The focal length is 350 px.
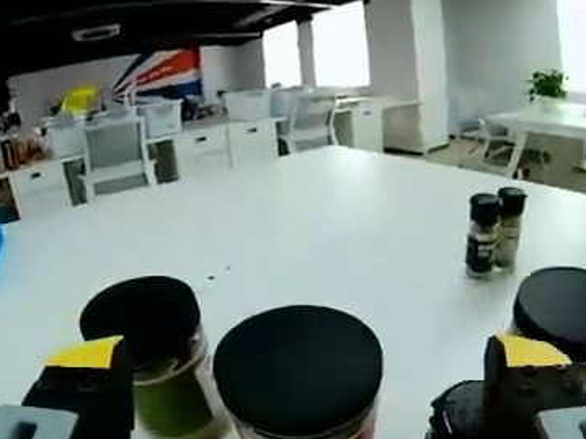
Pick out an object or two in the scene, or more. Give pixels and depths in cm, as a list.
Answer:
- white round table [312, 212]: 66.8 cm
- green-filled jar [157, 364]: 18.2 cm
- red-labelled jar [299, 408]: 13.7 cm

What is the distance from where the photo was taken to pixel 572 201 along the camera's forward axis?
21.91 inches

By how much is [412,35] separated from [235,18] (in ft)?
11.464

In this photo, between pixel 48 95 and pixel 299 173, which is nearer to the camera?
pixel 299 173

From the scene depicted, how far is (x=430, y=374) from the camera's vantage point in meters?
0.273

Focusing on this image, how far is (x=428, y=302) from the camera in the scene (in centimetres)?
37.1

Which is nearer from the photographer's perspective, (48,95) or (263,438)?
(263,438)

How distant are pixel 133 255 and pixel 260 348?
459 mm

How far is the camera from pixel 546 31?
3.080 m

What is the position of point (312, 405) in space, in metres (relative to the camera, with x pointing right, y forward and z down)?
(0.008, 0.137, 0.083)

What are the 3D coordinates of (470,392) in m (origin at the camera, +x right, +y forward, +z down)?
(0.082, 0.134, 0.085)

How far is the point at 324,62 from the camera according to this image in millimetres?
5423

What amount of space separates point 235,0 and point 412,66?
9.354 ft

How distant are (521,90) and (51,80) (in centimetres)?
786.5

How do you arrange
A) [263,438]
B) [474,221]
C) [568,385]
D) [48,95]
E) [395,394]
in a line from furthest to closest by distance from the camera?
[48,95] > [474,221] > [395,394] > [263,438] > [568,385]

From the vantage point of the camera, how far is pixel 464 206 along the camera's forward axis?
61.5cm

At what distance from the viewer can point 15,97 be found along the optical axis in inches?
192.19

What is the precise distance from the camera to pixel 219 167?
7.931ft
